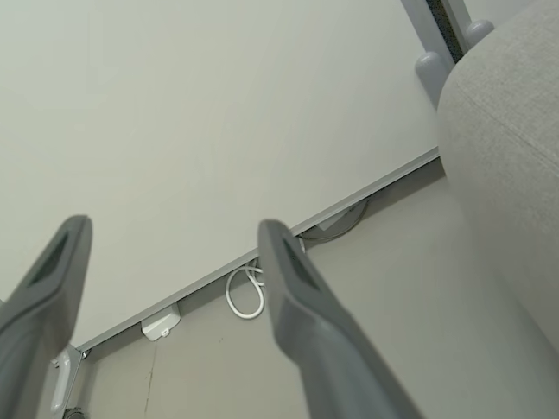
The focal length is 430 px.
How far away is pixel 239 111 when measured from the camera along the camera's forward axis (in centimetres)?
72.3

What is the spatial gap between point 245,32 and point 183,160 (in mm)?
239

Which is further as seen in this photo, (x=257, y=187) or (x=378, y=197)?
(x=378, y=197)

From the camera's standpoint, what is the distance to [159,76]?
0.667 m

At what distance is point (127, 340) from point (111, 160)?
52.5cm

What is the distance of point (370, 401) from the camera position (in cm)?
6.9

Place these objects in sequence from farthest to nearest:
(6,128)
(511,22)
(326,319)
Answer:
(6,128), (511,22), (326,319)

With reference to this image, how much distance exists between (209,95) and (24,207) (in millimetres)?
426

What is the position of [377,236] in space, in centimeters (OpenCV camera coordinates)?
(17.7, 5.1, 86.0)

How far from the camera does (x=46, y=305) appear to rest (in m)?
0.072

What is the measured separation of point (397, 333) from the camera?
2.279 ft

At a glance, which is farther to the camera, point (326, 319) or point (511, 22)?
point (511, 22)

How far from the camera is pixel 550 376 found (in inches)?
21.94

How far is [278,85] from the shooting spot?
2.338 ft

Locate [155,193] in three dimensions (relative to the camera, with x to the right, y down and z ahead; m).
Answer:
(-0.233, -0.030, 0.779)

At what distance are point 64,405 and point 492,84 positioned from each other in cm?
95.9

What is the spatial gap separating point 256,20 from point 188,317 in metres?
0.648

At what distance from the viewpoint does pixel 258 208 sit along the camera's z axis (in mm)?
831

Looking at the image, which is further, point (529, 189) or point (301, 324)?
point (529, 189)

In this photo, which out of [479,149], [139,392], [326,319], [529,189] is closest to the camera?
[326,319]

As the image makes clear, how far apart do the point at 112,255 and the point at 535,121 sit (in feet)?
2.419

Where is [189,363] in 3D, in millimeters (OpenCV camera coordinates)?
(-185, 320, 860)

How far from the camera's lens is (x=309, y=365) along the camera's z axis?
80 millimetres
